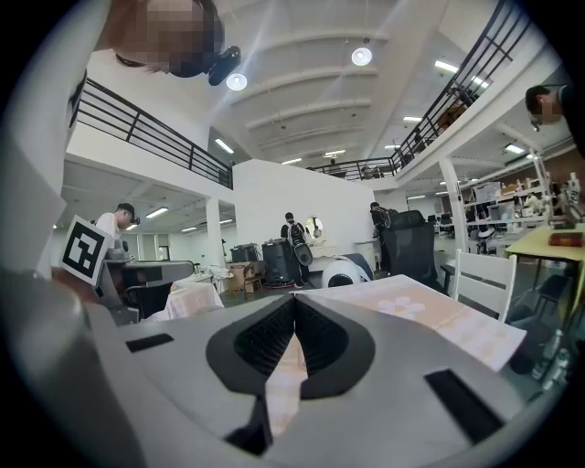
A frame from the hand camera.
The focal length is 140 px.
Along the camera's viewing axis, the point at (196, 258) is 6.934 metres out.
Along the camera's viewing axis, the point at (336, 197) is 3.449 metres out.
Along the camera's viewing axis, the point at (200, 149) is 2.994 metres out.
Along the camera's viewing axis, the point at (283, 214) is 3.707 metres out.
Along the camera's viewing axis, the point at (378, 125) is 4.360 metres out.
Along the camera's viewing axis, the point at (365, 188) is 3.329 metres out.
